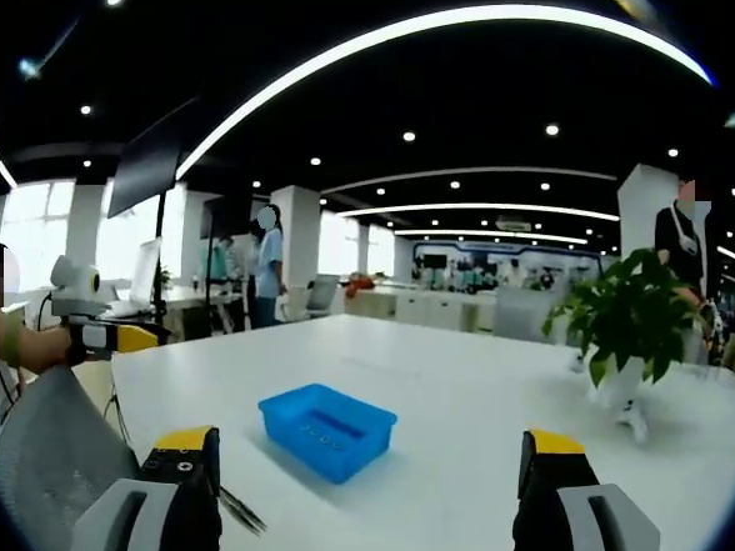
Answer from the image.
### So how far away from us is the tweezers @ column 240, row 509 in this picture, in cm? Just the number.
16.6

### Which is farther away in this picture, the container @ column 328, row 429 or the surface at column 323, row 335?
surface at column 323, row 335

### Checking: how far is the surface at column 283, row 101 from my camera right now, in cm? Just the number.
228.6

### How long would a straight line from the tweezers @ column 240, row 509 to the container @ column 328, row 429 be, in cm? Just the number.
19.7

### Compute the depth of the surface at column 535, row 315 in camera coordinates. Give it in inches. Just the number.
59.3

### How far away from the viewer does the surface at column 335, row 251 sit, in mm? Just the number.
5466

